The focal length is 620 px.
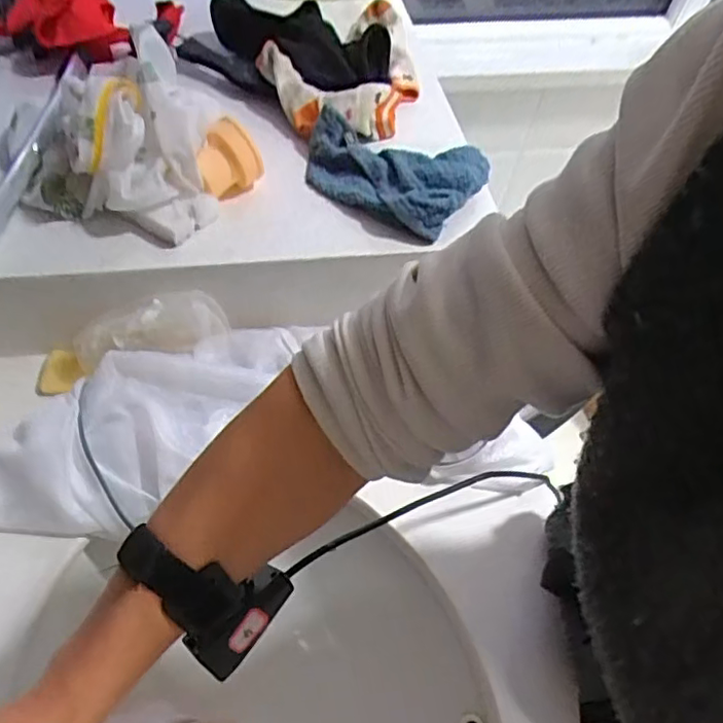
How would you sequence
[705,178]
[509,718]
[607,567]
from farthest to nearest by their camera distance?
[509,718]
[607,567]
[705,178]

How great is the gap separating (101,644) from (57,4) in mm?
675

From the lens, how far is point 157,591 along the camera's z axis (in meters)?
0.283

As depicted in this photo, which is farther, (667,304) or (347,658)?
(347,658)

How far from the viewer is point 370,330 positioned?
29.1 centimetres

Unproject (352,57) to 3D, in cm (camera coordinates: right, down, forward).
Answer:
(-1.8, -31.4, 74.3)

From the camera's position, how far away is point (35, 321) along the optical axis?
0.547 m

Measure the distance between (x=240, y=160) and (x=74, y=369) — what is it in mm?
244

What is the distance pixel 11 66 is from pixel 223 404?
1.633 feet

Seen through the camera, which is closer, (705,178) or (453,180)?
(705,178)

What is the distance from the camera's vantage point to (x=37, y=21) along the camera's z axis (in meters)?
0.717

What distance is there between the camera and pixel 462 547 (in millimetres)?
511

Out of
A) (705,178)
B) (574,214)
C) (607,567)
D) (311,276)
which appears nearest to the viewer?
(705,178)

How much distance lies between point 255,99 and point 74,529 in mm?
478

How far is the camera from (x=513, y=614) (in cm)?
47.9

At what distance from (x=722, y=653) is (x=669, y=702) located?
5.0 cm

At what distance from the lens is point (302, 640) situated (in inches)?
17.88

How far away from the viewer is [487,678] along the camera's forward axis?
1.491ft

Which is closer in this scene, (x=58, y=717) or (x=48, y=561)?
(x=58, y=717)

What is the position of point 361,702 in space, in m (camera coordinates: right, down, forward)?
(0.000, 0.265, 0.442)

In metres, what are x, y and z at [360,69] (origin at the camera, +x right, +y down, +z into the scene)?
(-0.009, -0.303, 0.749)

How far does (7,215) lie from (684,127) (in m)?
0.531

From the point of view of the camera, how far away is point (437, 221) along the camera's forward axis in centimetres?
59.0
